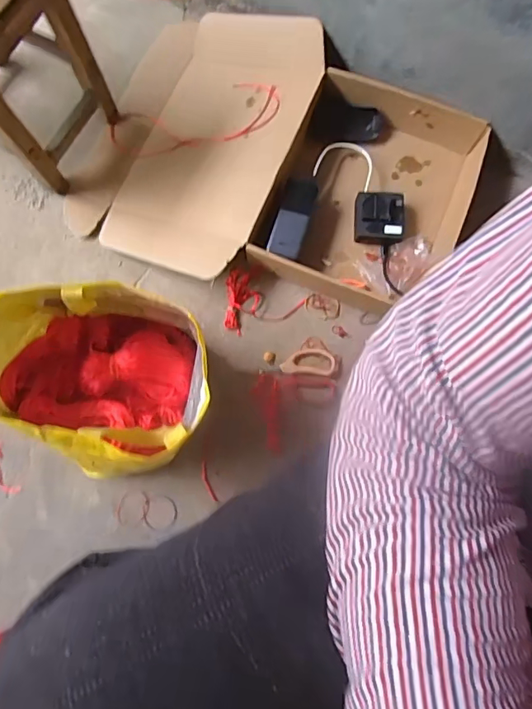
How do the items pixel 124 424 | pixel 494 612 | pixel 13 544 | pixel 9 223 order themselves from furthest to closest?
pixel 9 223 → pixel 13 544 → pixel 124 424 → pixel 494 612

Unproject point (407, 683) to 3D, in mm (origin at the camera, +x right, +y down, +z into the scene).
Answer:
(57, 132, 220)

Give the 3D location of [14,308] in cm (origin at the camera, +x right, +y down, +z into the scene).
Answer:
(-28.3, -5.6, 53.0)

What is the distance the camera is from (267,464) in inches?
29.03

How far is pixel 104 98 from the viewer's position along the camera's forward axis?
741mm

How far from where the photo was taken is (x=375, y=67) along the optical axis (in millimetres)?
721

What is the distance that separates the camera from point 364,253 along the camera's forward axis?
0.77 m

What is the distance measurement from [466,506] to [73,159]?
2.657 feet

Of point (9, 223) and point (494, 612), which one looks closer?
point (494, 612)

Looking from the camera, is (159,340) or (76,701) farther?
(159,340)

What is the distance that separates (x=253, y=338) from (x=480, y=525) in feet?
1.76

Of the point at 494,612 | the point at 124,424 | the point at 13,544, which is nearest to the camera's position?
the point at 494,612

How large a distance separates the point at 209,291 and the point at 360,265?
24.0 centimetres

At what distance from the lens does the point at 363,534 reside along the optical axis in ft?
0.81

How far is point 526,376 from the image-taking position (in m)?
0.21

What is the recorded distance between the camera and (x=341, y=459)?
26.6 centimetres

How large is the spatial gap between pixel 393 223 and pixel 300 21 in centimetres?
34.2

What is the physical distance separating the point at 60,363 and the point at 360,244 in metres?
0.48

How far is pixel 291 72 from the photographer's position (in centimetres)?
74.2

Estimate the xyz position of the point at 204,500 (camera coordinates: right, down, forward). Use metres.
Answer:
(-0.092, 0.199, 0.716)

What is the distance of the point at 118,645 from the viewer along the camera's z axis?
0.24m

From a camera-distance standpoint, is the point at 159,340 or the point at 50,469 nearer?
the point at 159,340

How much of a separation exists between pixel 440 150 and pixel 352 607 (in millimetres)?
742
